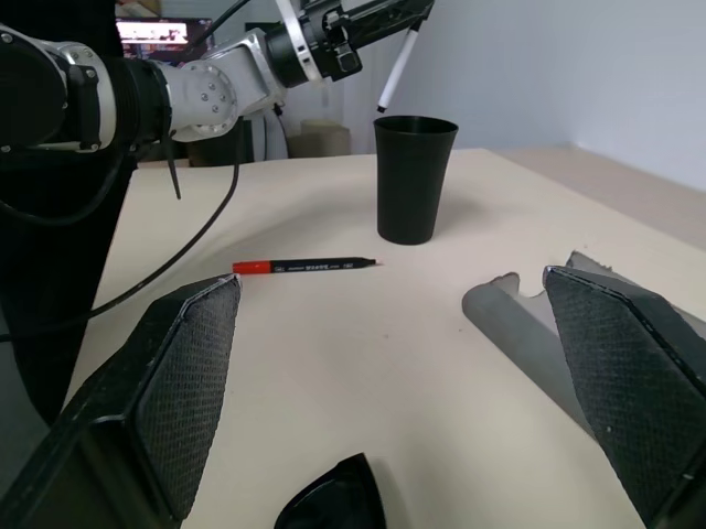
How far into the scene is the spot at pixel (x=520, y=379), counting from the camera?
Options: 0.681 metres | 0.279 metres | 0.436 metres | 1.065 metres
0.279 metres
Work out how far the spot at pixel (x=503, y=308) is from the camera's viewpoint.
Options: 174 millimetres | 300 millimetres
300 millimetres
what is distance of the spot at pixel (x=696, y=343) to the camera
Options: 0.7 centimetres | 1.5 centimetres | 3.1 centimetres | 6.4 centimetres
6.4 centimetres
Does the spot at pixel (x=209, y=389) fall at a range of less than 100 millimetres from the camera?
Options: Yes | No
Yes
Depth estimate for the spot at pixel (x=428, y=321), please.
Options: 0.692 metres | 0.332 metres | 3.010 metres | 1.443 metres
0.332 metres
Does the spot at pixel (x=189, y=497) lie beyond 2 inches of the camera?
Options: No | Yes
Yes
